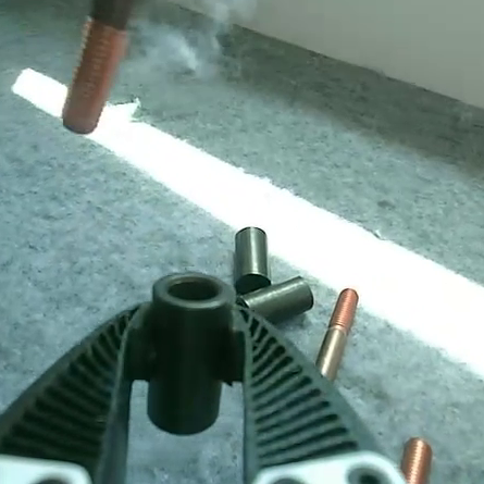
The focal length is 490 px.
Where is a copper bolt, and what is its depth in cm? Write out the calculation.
Pixel: (416, 462)
Opposite edges: (401, 460), (431, 460)
Apparent size = 431 - 401 = 30 px
True size ≈ 1.1 cm
Distance from the camera = focal length * true size / apparent size = 490 * 1.1 / 30 = 18.0 cm
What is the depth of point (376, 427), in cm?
20.0
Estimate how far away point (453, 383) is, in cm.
21.7
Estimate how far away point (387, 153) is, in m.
0.345
